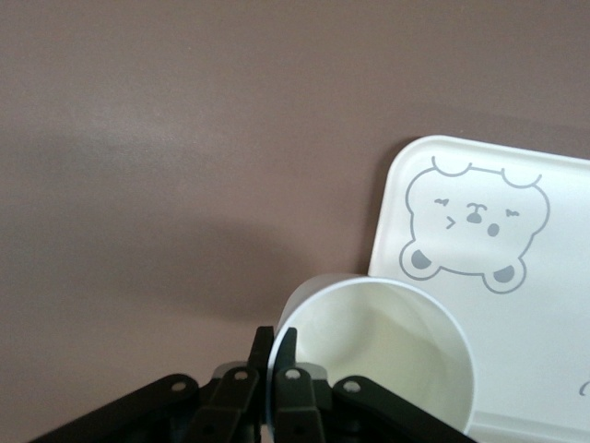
The tray at pixel column 553, row 370: more than 8 inches from the lens or not? True or false?
Answer:
True
closer to camera: the point at column 220, row 422 or the point at column 324, row 425?
Answer:
The point at column 220, row 422
the depth at the point at column 549, row 122 (inches)? Say it as you would aloud.
Answer:
Ten inches
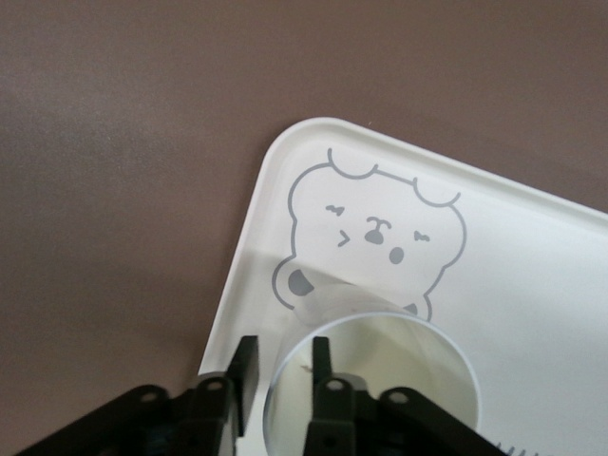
The point at column 520, row 338: more than 20 inches from the lens or not? True or false?
Answer:
False
the depth at the point at column 42, row 37 (inches)? Say it as you would aloud.
Answer:
Seven inches
